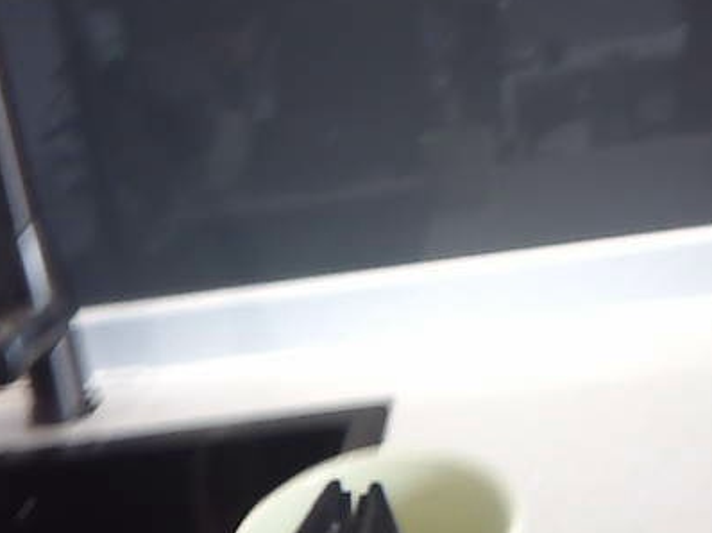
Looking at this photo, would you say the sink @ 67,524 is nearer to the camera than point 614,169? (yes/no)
Yes.

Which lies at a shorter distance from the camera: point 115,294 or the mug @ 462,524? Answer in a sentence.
It's the mug @ 462,524.

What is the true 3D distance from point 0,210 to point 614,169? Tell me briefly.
44.5 cm

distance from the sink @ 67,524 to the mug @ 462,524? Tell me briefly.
Close to 28.9 cm.

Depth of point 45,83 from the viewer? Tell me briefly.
Roughly 64.5 cm.

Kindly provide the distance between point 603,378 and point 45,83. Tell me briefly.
About 46.8 cm.

